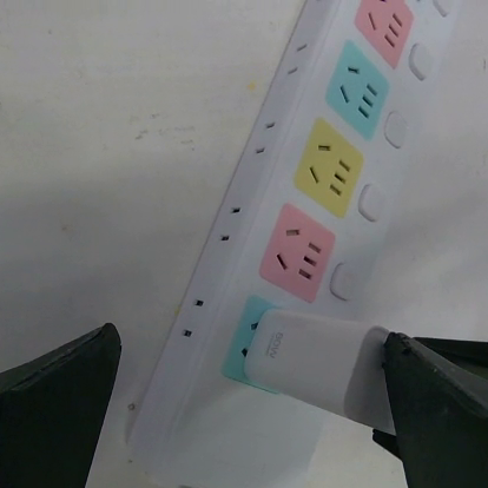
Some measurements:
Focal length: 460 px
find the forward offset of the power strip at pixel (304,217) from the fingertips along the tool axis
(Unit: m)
0.067
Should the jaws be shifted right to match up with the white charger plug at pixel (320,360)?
yes
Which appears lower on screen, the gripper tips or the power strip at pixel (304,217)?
the gripper tips
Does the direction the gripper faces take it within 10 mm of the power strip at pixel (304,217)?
no
